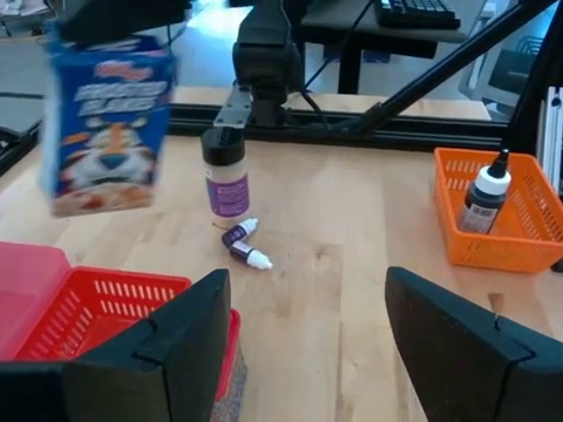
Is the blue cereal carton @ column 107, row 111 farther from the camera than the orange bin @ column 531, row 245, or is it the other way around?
The orange bin
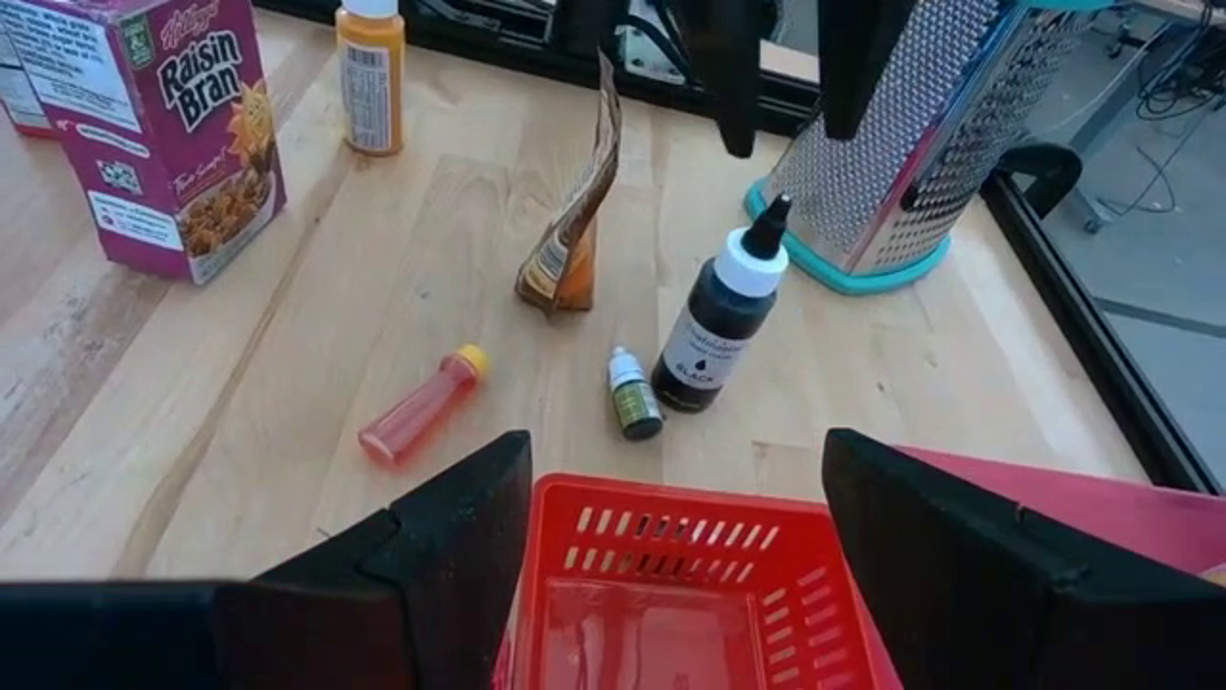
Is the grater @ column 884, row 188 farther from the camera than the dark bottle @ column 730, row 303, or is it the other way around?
The grater
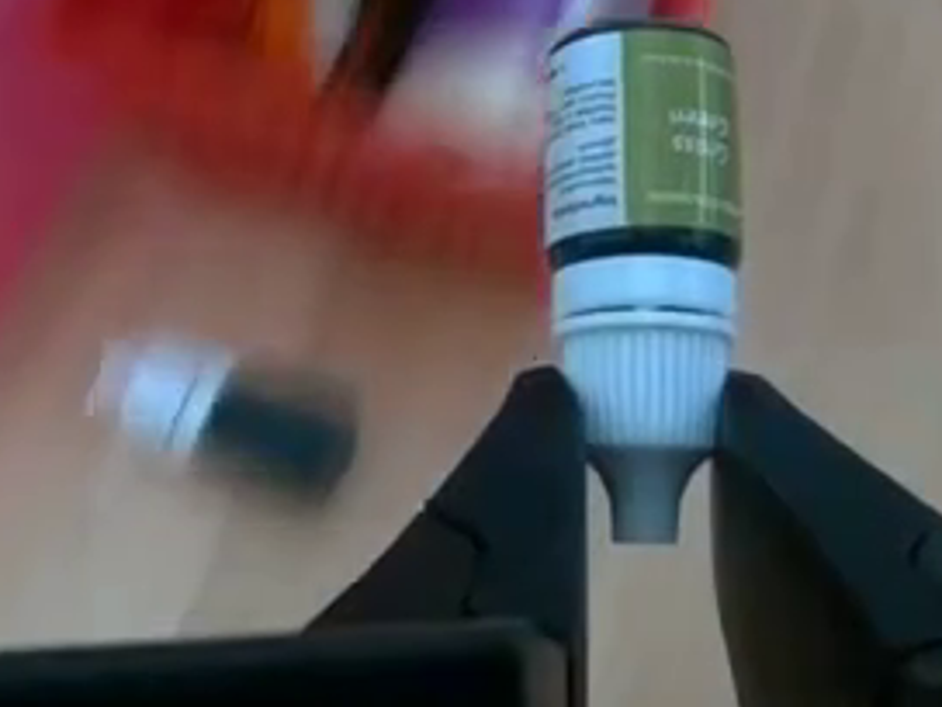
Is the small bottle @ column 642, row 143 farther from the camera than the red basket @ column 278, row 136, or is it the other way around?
The red basket
